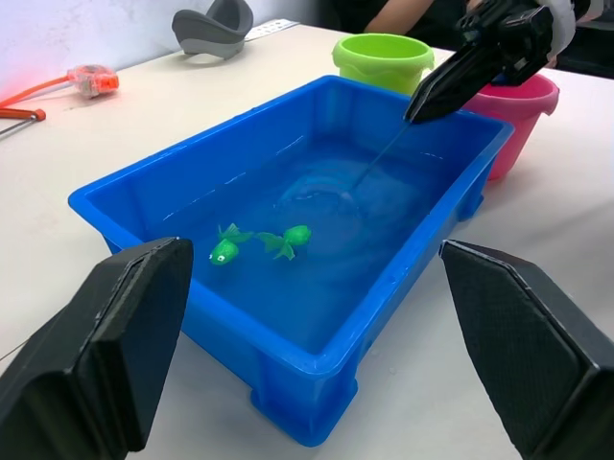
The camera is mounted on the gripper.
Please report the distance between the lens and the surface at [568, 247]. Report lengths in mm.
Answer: 311
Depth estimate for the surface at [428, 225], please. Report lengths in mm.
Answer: 216
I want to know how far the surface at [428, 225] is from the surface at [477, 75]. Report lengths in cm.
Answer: 14.3
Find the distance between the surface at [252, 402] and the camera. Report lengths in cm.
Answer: 20.6
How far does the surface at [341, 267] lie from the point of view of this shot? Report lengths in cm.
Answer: 27.3
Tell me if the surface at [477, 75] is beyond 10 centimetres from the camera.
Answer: yes
